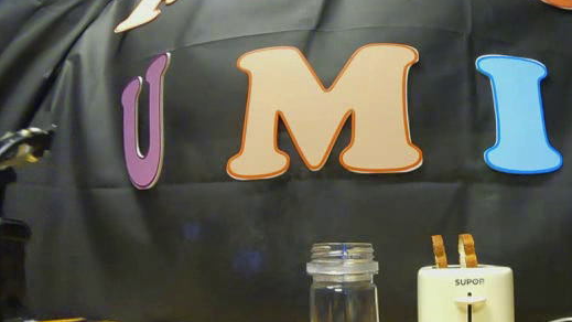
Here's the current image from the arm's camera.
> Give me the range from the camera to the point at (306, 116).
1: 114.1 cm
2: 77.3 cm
2
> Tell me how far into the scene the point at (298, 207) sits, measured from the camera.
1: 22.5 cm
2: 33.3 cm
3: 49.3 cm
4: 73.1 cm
4
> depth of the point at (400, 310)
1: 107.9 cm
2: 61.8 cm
2
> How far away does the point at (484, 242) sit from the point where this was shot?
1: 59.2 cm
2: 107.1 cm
1
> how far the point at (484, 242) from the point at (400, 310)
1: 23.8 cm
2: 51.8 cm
1
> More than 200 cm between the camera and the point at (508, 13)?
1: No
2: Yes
1
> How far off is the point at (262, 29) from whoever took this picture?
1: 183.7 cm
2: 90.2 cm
2
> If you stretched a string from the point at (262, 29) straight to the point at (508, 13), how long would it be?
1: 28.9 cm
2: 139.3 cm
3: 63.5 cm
3
